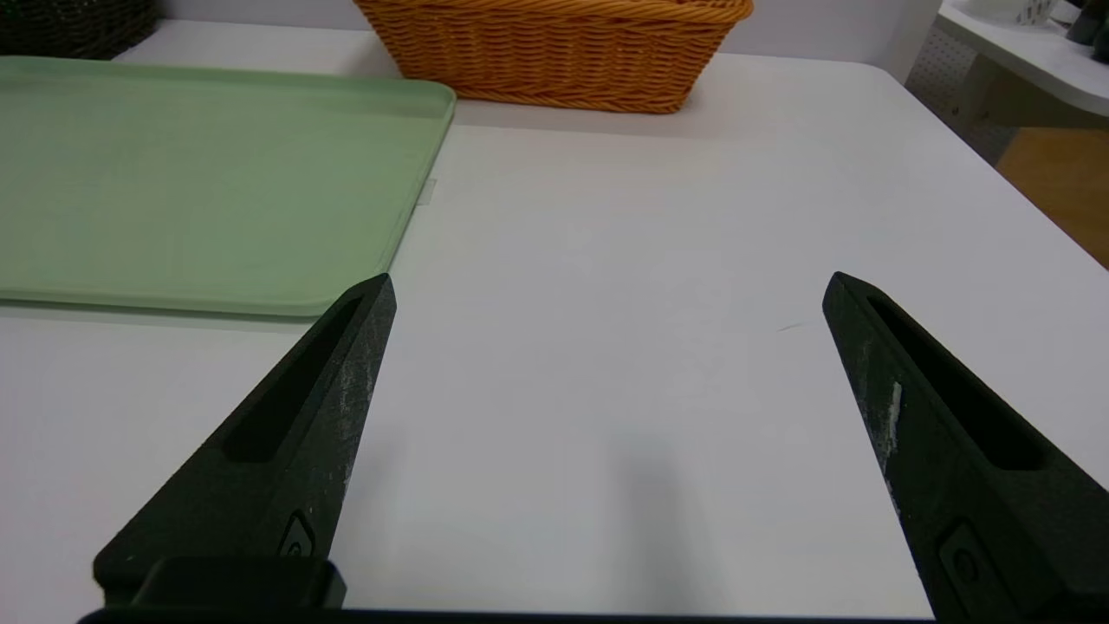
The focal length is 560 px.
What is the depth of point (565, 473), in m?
0.21
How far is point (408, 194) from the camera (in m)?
0.34
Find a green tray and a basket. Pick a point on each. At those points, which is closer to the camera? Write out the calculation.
Green tray: pixel (210, 187), depth ≈ 33.0 cm
Basket: pixel (610, 55), depth ≈ 40.1 cm
Depths: 33.0 < 40.1
Closer: green tray
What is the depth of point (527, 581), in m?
0.18
